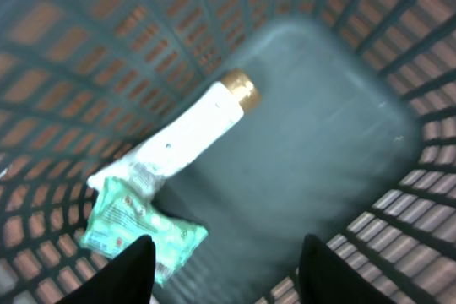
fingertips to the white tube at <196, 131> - 20 centimeters.
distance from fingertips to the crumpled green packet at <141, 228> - 22 centimeters.
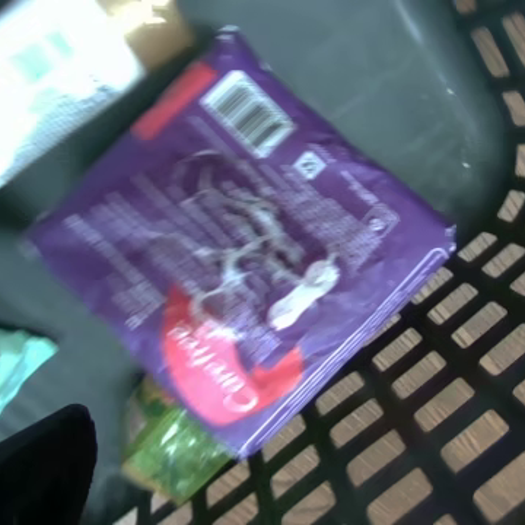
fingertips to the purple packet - 9 centimeters.
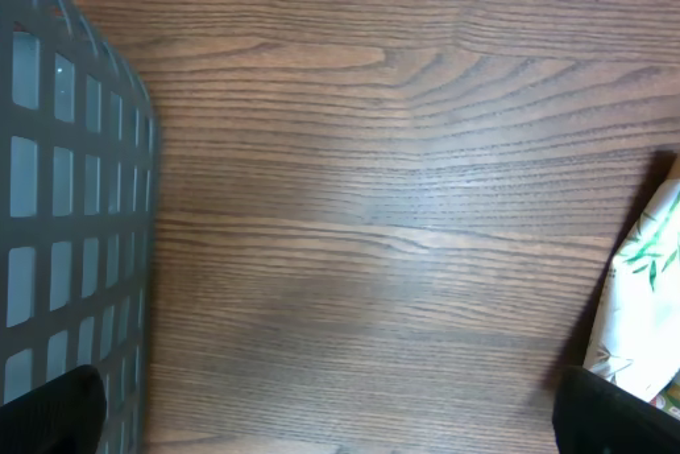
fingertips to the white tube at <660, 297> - 27 centimeters.
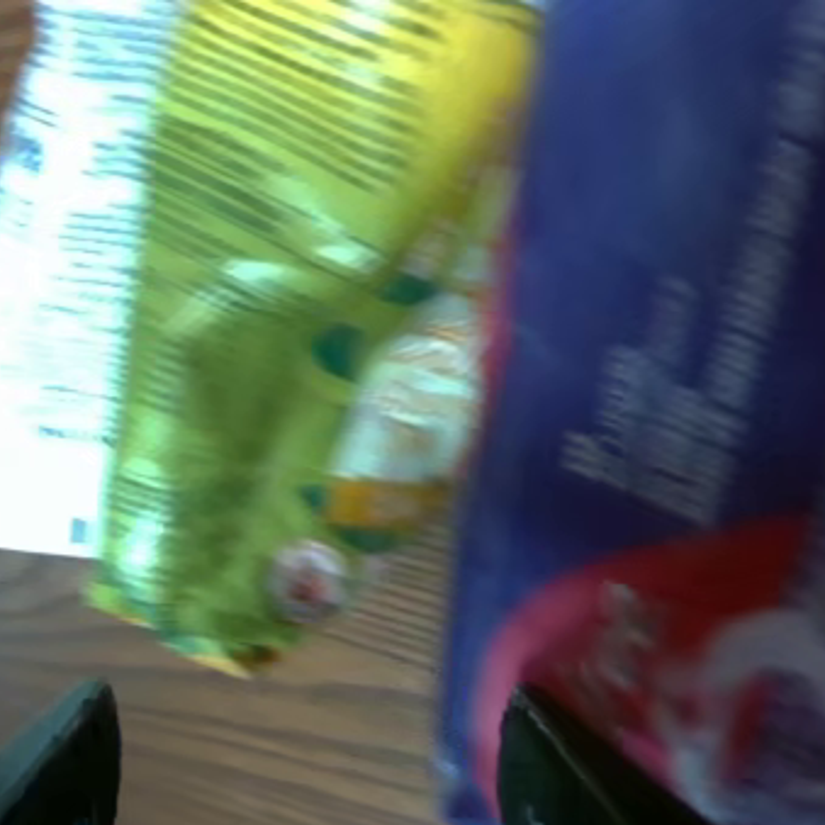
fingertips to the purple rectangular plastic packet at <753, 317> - 7 centimeters.
